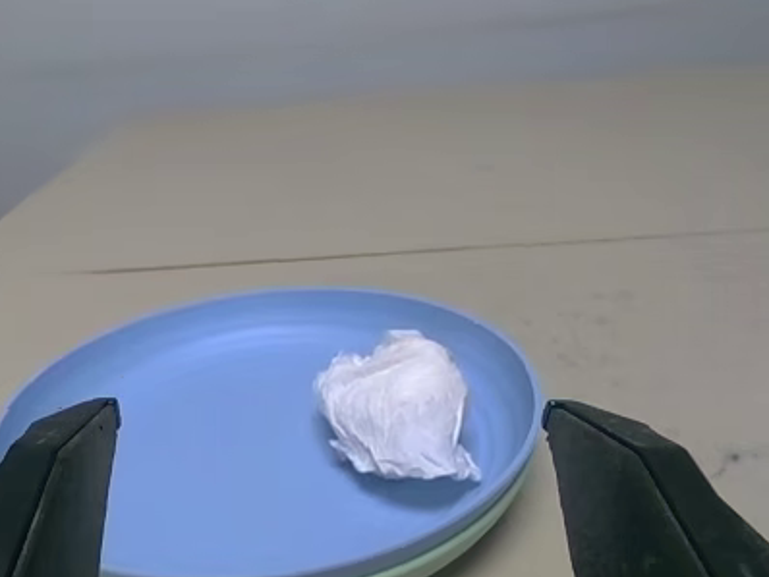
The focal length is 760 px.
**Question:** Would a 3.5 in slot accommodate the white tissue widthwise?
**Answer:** yes

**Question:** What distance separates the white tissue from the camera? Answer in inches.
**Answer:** 9.7 in

